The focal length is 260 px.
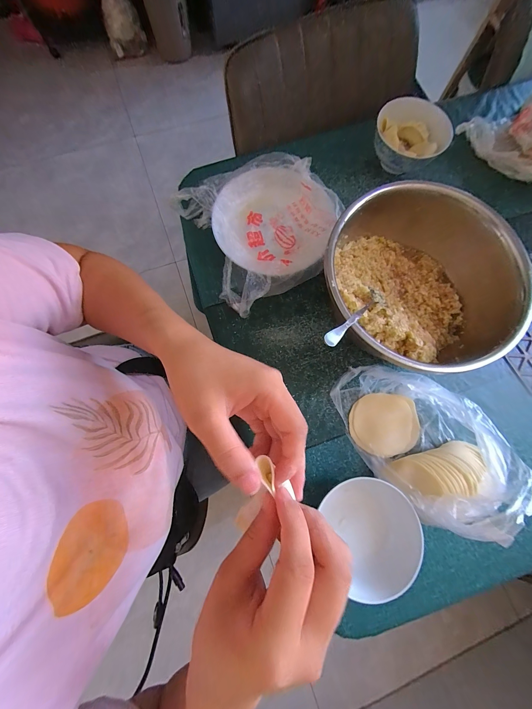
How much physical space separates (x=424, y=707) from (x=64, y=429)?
142.3 centimetres

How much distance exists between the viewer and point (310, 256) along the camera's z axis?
39.5 centimetres

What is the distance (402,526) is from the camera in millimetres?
307

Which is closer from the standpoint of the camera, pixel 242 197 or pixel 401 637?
pixel 242 197

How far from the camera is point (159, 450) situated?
0.871 ft

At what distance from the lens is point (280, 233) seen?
0.44 meters

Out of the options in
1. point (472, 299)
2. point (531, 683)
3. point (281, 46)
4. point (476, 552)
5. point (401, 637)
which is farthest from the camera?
point (401, 637)

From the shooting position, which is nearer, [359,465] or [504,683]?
[359,465]

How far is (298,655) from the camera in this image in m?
0.12

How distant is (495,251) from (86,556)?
0.56m

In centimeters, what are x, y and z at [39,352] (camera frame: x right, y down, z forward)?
(-17.5, -0.2, 20.1)

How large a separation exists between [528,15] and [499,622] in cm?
169.0

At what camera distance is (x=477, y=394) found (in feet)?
1.32

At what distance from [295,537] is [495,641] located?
143.6 cm

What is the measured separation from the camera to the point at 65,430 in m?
0.19

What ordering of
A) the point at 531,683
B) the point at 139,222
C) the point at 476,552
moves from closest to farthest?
the point at 476,552 → the point at 531,683 → the point at 139,222

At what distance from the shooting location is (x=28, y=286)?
0.689 feet

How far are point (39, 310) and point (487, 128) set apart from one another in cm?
79.1

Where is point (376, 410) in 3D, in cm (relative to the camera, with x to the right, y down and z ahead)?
(15.9, 8.1, 37.2)

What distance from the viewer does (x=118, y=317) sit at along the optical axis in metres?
0.23

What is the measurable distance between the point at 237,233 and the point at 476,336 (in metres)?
0.42

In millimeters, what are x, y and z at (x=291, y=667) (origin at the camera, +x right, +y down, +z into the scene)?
(12, 147, 122)
